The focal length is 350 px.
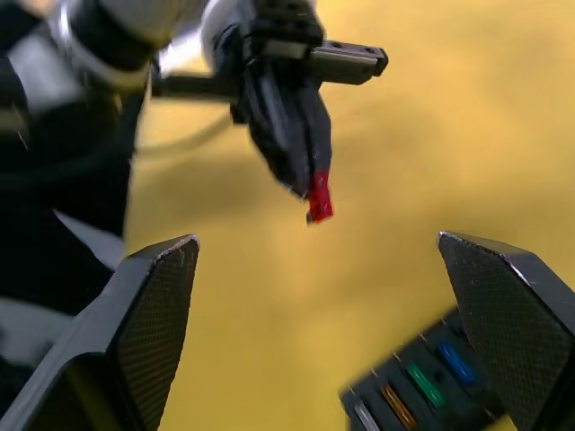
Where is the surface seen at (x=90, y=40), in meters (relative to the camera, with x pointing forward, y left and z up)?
(0.233, 0.133, 0.116)

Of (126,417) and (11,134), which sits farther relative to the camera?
(11,134)

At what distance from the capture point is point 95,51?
0.238 meters

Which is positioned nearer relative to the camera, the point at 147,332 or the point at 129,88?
the point at 147,332

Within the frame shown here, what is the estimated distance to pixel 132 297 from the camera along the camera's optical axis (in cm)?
6.5

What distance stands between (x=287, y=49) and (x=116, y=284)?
141 millimetres

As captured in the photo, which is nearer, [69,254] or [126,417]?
[126,417]

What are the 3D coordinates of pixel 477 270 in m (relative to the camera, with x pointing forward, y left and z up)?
(0.085, -0.046, -0.014)

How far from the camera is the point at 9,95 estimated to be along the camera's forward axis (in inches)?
9.66

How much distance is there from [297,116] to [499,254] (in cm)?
11.0

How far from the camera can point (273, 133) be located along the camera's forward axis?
0.153m

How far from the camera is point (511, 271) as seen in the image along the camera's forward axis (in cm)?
7.1

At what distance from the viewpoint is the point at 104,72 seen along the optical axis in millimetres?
249

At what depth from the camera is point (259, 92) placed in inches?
6.45

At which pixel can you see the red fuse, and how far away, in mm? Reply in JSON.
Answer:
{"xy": [321, 200], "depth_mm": 141}

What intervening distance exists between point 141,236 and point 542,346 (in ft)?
1.058

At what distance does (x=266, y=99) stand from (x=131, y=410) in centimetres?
13.3

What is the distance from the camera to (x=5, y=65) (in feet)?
0.806
